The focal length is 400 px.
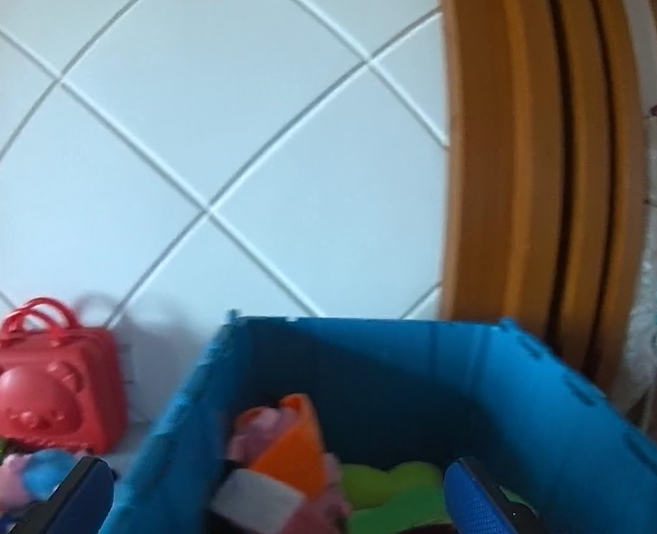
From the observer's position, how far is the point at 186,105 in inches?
25.66

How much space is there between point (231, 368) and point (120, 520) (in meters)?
0.264

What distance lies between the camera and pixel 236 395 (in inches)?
16.66

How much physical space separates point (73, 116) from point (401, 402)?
29.88 inches

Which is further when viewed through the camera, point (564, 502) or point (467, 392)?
point (467, 392)

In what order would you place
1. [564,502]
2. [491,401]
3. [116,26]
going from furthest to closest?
[116,26] → [491,401] → [564,502]

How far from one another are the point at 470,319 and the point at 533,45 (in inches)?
20.64

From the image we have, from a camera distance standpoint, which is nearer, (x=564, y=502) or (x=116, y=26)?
(x=564, y=502)

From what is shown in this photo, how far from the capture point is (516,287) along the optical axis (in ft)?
2.178

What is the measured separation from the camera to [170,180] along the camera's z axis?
0.670 meters

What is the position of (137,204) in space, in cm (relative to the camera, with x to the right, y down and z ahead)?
(-33.8, -12.4, 66.6)

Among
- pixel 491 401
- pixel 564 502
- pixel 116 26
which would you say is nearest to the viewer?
pixel 564 502

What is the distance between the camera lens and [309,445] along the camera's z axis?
0.380 metres

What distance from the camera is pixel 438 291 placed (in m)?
0.790

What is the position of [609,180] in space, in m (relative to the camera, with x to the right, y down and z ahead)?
(0.571, -0.202, 0.662)

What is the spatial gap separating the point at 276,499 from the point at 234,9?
2.533 ft

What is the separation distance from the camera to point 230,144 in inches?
26.75

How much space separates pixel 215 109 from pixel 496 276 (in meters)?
0.577

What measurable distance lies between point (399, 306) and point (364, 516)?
46.5cm

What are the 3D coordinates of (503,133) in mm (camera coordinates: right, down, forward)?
(310, -244, 639)

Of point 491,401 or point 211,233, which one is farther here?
point 211,233

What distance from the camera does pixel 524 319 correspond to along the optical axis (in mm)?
668

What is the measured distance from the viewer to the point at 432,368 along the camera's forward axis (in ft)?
1.777
